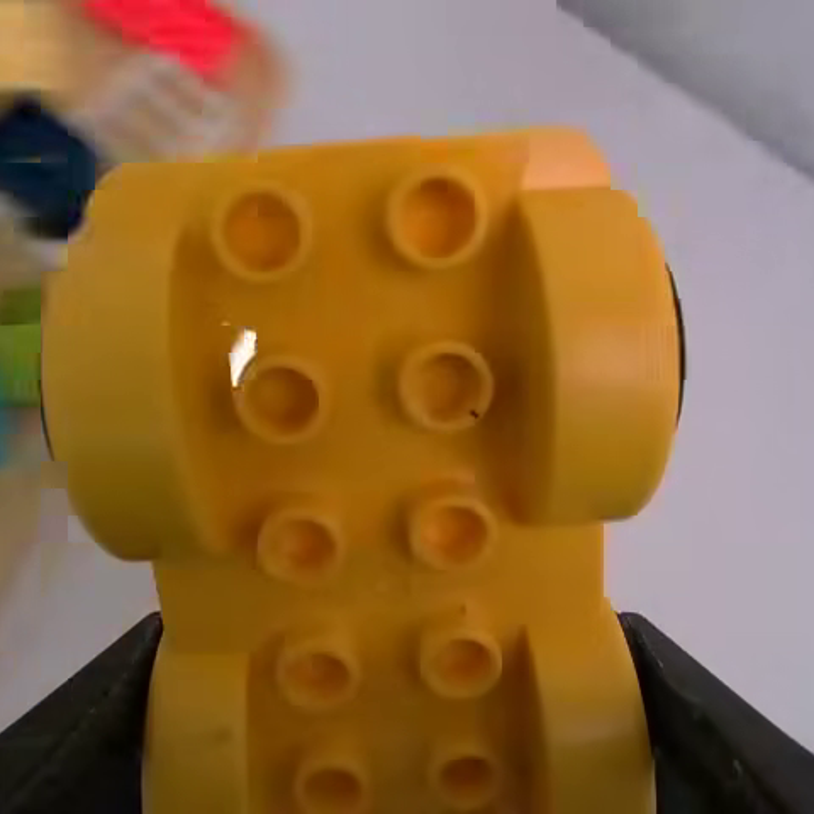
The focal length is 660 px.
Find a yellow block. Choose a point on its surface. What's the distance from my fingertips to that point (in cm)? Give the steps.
Where the fingertips would meet: pixel (384, 653), depth ≈ 9.5 cm
Yellow block: pixel (368, 394), depth ≈ 6.7 cm
Forward = object depth − fingertip depth = 6.7 − 9.5 = -2.8 cm
Right of the fingertips ≈ -0.2 cm
Down from the fingertips ≈ -3.6 cm
Total distance = √(forward² + right² + down²) = √((-2.8)² + (-0.2)² + (-3.6)²) = 4.6 cm
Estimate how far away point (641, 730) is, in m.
0.072
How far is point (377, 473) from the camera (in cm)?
6.9
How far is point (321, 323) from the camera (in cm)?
6.6
